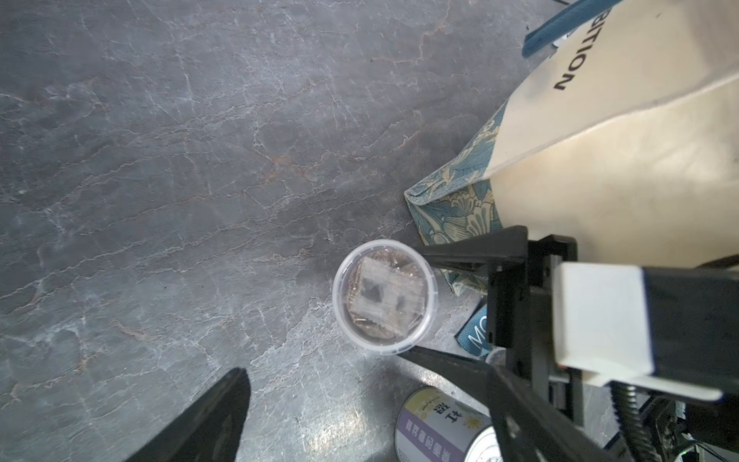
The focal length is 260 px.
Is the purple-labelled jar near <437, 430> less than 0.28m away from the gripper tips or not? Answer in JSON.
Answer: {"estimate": true}
